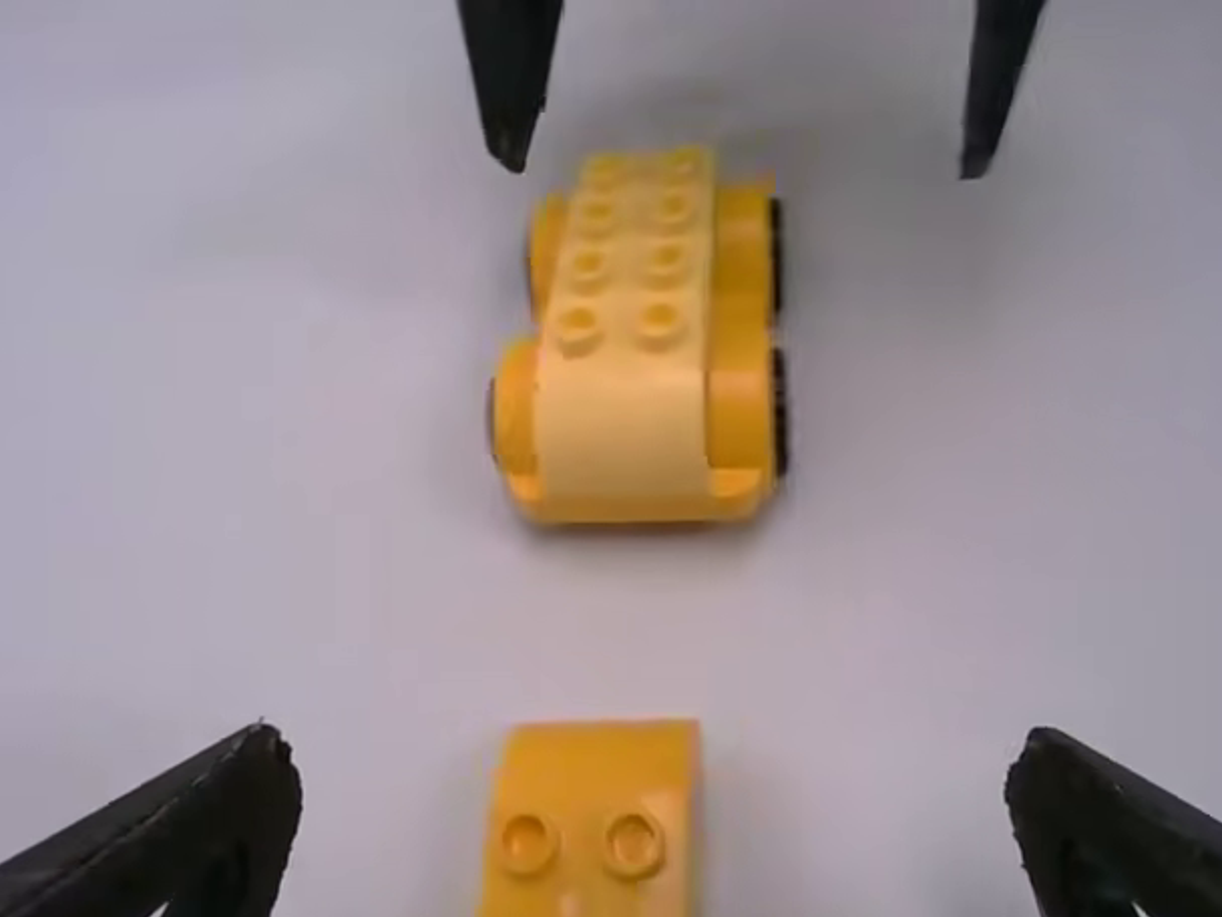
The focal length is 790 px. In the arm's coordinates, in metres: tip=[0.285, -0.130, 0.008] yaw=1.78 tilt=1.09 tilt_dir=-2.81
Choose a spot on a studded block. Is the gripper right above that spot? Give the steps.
Studded block: at (587, 845)
Spot straight below the gripper: (689, 824)
Error right in the picture ≈ -0.015 m
Error up in the picture ≈ -0.002 m
Picture right, in the arm's axes = (cos(yaw), sin(yaw)) = (cos(1.78), sin(1.78)) = (-0.208, 0.978)
Picture up, in the arm's axes = (-sin(yaw), cos(yaw)) = (-0.978, -0.208)
Move = error right · picture right + error up · picture up = -0.015 · (-0.208, 0.978) + (-0.002) · (-0.978, -0.208) = (0.005, -0.014) m
New position = tip + move = (0.285, -0.130) + (0.005, -0.014) = (0.290, -0.144) m
Length of the move = √(0.005² + (-0.014)²) = 0.015 m
Lined up (within 0.02 m)? 0.015 < 0.02, so yes
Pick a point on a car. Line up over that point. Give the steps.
Car: at (630, 364)
Spot straight below the gripper: (689, 824)
Error right in the picture ≈ -0.004 m
Error up in the picture ≈ 0.076 m
Picture right, in the arm's axes = (cos(yaw), sin(yaw)) = (cos(1.78), sin(1.78)) = (-0.208, 0.978)
Picture up, in the arm's axes = (-sin(yaw), cos(yaw)) = (-0.978, -0.208)
Move = error right · picture right + error up · picture up = -0.004 · (-0.208, 0.978) + 0.076 · (-0.978, -0.208) = (-0.073, -0.020) m
New position = tip + move = (0.285, -0.130) + (-0.073, -0.020) = (0.212, -0.150) m
Length of the move = √((-0.073)² + (-0.020)²) = 0.076 m
Lined up already (within 0.02 m)? 0.076 ≥ 0.02, so no
